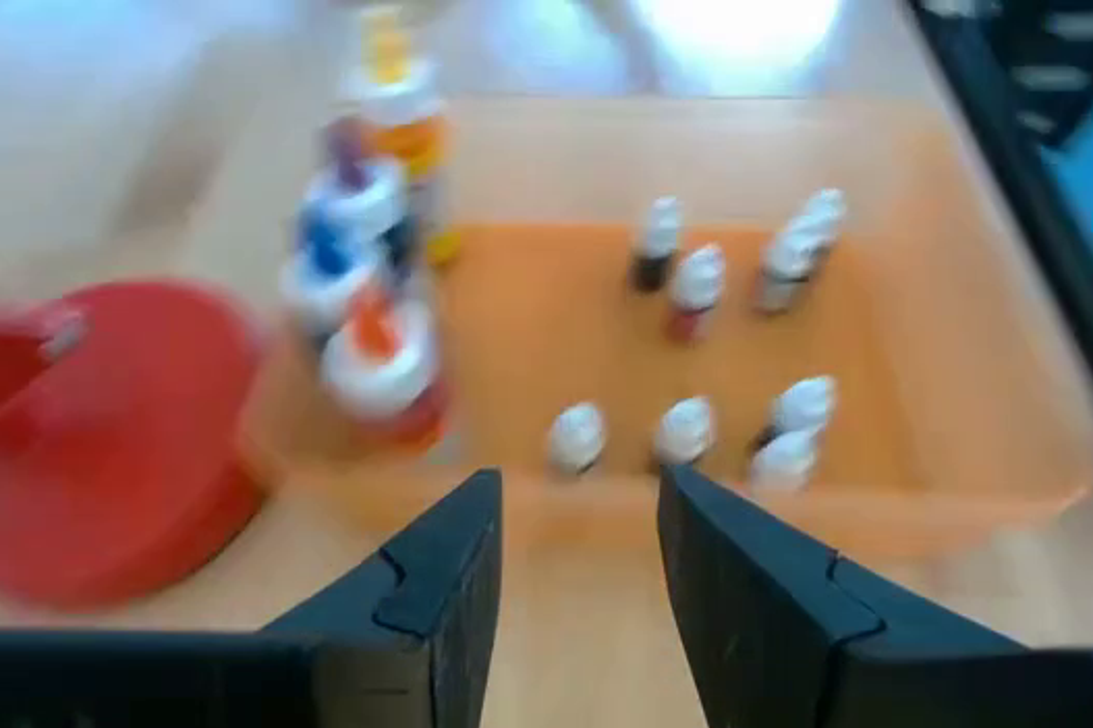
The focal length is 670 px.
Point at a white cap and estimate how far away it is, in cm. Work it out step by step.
Location: (685, 436)
Edge pixels: (658, 430), (714, 430)
Apparent span = 714 - 658 = 56 px
Real span ≈ 1.9 cm
Depth = focal length × real span / apparent span = 670 × 1.9 / 56 = 22.7 cm
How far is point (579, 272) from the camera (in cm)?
32.6
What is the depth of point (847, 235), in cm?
33.2
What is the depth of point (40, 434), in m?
0.257
